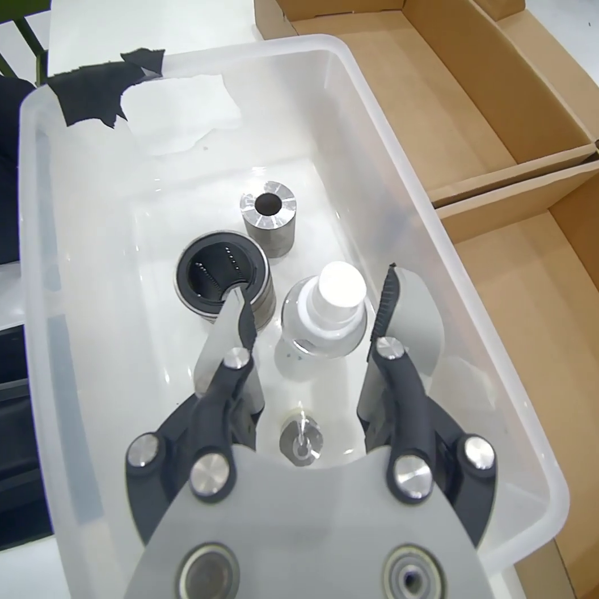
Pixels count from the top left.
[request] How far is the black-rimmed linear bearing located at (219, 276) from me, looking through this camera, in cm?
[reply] 18.6 cm or so.
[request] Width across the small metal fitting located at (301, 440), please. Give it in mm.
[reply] Something like 33 mm.
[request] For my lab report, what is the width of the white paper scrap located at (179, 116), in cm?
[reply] About 4.8 cm, judging by the image.
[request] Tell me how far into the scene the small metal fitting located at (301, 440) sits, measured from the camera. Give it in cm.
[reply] That's 18.6 cm.
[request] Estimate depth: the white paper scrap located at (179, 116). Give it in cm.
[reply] 18.1 cm from the camera.
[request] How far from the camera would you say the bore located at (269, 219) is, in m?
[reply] Looks like 0.180 m.
